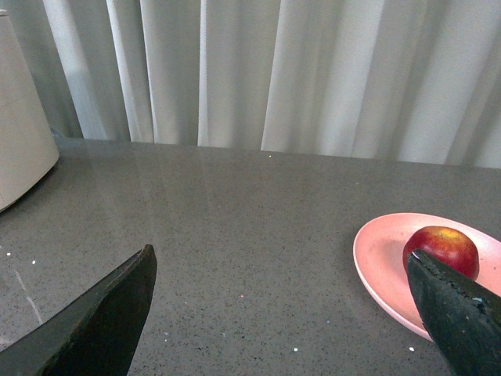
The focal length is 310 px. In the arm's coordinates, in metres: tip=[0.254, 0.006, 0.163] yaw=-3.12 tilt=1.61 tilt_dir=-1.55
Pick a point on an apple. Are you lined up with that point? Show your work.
Apple: pixel (446, 243)
Spot straight below the gripper: below the image
Error right in the image ≈ 0.225 m
Error up in the image ≈ 0.211 m
Image right, in the arm's axes = (cos(yaw), sin(yaw)) = (cos(-3.12), sin(-3.12)) = (-1.000, -0.022)
Image up, in the arm's axes = (-sin(yaw), cos(yaw)) = (0.022, -1.000)
Move = error right × image right + error up × image up = 0.225 × (-1.000, -0.022) + 0.211 × (0.022, -1.000) = (-0.220, -0.216) m
New position = tip + move = (0.254, 0.006) + (-0.220, -0.216) = (0.034, -0.210) m
Length of the move = √((-0.220)² + (-0.216)²) = 0.308 m
Lined up (within 0.02 m)? 0.308 ≥ 0.02, so no
